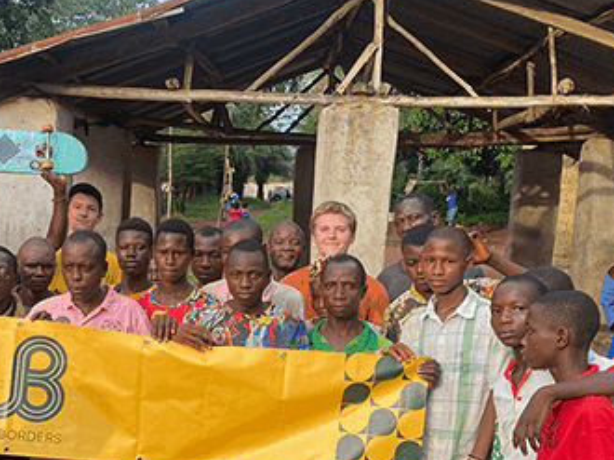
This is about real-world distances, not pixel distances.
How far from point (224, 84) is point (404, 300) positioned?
8.57 meters

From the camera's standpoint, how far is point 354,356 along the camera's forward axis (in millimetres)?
4150

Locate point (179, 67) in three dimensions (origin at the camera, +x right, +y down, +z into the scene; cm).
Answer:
(-153, -192, 996)

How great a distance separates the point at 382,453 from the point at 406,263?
105 cm

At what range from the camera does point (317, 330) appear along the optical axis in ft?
14.2

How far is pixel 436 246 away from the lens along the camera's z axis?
13.3ft

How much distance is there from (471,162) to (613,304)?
23.2 metres

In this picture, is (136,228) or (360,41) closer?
(136,228)

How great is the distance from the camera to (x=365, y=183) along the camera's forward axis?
843cm

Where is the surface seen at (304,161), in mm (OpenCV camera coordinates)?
(-89, -1285, 16074)

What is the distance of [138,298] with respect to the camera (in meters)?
4.59

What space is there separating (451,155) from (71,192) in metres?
24.5

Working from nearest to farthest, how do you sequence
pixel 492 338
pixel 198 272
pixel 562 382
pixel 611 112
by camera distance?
pixel 562 382
pixel 492 338
pixel 198 272
pixel 611 112

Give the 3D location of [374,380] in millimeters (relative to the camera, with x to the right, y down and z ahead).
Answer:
(333, 753, 4144)

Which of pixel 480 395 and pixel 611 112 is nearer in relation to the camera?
pixel 480 395

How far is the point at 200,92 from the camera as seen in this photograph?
803 centimetres

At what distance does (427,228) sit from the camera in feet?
15.6

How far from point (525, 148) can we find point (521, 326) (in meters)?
12.3

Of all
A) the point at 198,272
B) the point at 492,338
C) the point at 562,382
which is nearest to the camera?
the point at 562,382

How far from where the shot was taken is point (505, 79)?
471 inches

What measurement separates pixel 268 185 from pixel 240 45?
144 feet

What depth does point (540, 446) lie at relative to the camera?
317 cm

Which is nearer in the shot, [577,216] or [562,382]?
[562,382]
